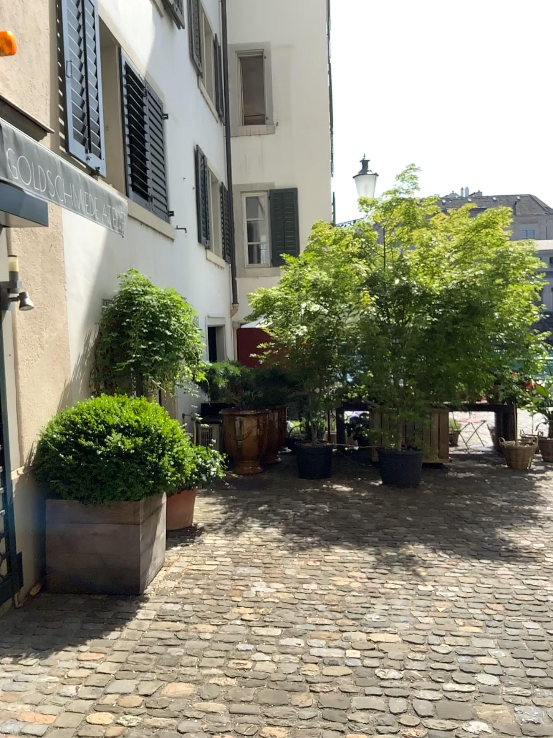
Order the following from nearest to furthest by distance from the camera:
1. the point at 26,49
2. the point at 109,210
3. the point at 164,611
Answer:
the point at 109,210, the point at 164,611, the point at 26,49

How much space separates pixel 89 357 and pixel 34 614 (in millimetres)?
1926

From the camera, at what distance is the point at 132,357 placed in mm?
4699

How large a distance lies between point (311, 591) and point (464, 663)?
42.0 inches

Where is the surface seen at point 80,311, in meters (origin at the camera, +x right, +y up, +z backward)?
(-1.42, 0.40, -4.46)

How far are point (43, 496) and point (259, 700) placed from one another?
1.84 m

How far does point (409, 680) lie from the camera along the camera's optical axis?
267cm

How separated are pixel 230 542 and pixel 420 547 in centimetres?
142

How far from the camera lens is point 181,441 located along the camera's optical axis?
3.87m

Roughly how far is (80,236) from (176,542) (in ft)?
7.75

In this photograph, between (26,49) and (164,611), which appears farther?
(26,49)

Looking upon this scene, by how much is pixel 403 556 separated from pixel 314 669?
1769 mm

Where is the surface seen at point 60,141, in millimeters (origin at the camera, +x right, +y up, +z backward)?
(-1514, 1571, -4309)

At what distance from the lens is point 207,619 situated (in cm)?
323

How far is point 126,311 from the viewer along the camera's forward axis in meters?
4.74

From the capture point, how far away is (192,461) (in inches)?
150

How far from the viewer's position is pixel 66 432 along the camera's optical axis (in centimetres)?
359

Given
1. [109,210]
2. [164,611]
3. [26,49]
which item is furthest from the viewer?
[26,49]

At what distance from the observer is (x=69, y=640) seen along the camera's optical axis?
3.00 metres

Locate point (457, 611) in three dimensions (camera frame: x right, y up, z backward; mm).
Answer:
(987, -1336, -3381)

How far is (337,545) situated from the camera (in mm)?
4652

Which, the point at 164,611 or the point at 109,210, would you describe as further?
the point at 164,611
